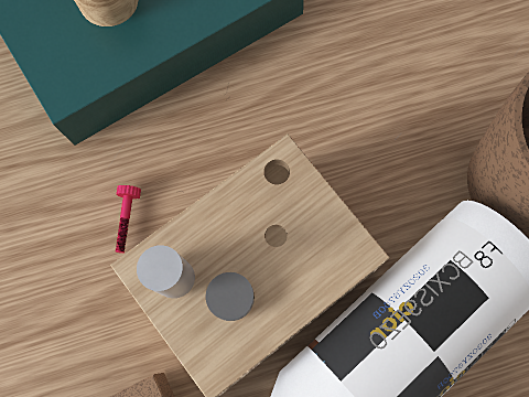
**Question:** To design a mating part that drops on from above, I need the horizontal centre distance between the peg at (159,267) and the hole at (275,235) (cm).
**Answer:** 5.6 centimeters

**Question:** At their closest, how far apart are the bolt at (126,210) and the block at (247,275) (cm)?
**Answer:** 1.6 centimeters

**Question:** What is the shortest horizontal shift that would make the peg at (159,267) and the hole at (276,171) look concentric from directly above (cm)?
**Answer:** 7.6 centimeters

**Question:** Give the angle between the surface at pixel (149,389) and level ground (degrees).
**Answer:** 0°

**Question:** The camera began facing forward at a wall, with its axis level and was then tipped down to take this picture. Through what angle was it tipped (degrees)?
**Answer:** 76°

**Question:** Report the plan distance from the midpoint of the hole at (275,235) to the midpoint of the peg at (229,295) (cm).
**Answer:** 3.9 centimeters

